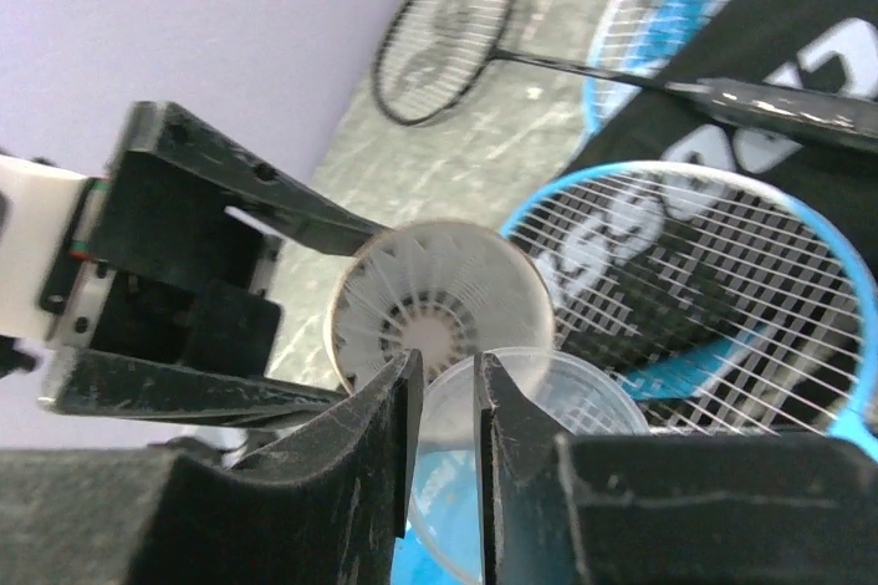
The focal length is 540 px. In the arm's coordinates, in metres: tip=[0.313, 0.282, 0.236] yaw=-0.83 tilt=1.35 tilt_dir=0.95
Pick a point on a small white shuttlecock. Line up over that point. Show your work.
Small white shuttlecock: at (442, 289)
Where the gripper would land: (563, 396)
Gap right in the image ≈ -0.023 m
Gap up in the image ≈ 0.034 m
Image right, in the arm's axes = (cos(yaw), sin(yaw)) = (cos(-0.83), sin(-0.83)) = (0.675, -0.738)
Image up, in the arm's axes = (-sin(yaw), cos(yaw)) = (0.738, 0.675)
Move = gap right × image right + gap up × image up = -0.023 × (0.675, -0.738) + 0.034 × (0.738, 0.675) = (0.010, 0.040) m
Target = tip + move = (0.313, 0.282) + (0.010, 0.040) = (0.323, 0.322) m
Length of the move = √(0.010² + 0.040²) = 0.041 m
Lined up before the move (within 0.02 m)? 0.041 ≥ 0.02, so no
